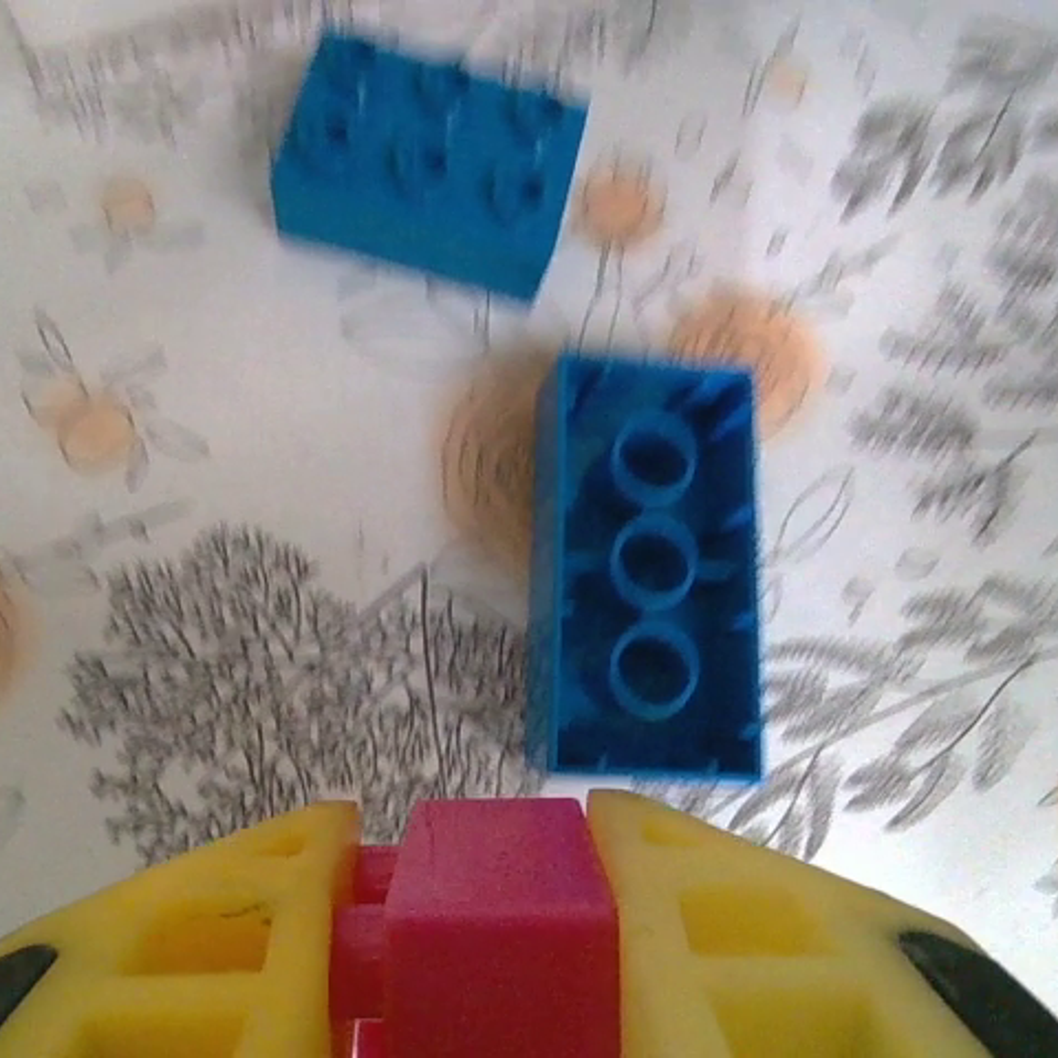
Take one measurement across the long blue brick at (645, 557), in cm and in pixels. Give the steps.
Actual size ≈ 6.3 cm
Edges: (645, 362), (645, 779)
Apparent size = 779 - 362 = 417 px
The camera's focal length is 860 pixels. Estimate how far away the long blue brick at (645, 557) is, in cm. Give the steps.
Depth = focal length × actual size / apparent size = 860 × 6.3 / 417 = 13.0 cm
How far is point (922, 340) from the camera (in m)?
0.17
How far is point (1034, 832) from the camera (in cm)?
14.8
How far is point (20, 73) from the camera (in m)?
0.16
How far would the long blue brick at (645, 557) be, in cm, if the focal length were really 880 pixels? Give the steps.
Depth = focal length × actual size / apparent size = 880 × 6.3 / 417 = 13.3 cm
